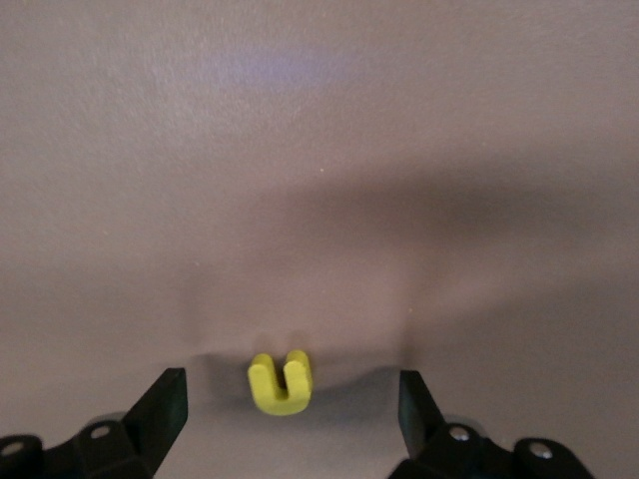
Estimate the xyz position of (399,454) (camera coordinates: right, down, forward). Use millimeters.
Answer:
(33, 91, 163)

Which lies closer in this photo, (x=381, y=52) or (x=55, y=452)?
(x=55, y=452)

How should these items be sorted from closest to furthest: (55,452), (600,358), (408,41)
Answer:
(55,452), (408,41), (600,358)

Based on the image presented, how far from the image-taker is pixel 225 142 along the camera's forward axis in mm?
137

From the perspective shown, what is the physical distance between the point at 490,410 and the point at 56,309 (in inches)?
7.18

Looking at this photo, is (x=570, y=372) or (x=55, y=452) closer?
(x=55, y=452)

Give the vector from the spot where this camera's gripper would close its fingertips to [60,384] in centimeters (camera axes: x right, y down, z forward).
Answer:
(-10.3, 0.3, 0.3)

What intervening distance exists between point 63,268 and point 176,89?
0.280 feet

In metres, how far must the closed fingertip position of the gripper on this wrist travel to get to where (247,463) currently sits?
0.045

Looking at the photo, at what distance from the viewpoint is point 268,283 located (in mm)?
148

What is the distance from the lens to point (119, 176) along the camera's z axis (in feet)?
0.469

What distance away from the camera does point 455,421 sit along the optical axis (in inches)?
6.19

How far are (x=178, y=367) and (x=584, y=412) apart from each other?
0.543ft

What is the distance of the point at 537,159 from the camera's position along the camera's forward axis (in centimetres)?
13.1

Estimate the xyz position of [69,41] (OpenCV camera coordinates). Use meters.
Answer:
(-0.088, -0.069, 0.133)

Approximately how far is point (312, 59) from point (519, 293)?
0.112m

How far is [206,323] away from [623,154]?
0.533ft

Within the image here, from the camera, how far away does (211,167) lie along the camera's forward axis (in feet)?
0.458

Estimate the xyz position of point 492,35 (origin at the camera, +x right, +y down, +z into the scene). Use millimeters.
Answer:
(55, -66, 123)

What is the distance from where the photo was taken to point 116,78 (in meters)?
0.135

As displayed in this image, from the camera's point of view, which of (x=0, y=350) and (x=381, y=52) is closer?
(x=381, y=52)

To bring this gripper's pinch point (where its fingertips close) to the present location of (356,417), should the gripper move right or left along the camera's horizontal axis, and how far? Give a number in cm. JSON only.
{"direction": "right", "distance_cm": 2.5}

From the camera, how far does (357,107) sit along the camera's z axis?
5.16 inches

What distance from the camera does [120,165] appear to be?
0.142m

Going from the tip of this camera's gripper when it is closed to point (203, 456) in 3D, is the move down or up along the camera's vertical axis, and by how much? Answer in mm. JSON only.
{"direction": "down", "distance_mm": 36}

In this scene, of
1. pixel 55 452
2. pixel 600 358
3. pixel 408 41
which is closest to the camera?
pixel 55 452

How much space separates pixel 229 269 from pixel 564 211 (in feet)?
0.405
